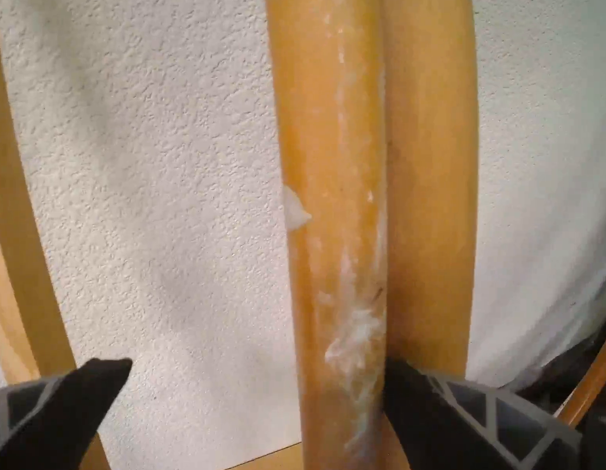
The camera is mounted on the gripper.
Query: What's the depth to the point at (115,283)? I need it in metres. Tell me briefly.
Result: Looks like 0.243 meters.
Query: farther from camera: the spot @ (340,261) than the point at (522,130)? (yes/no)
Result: No
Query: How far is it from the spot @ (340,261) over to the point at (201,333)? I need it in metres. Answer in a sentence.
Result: I'd say 0.243 meters.
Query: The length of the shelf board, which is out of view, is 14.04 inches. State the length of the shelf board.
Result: The shelf board is 14.04 inches long.
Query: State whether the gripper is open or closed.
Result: Open
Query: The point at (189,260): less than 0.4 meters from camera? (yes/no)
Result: Yes
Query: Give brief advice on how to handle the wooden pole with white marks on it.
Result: Grip it firmly around its sides
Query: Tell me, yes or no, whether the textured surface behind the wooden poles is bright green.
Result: No, the textured surface is whitish.
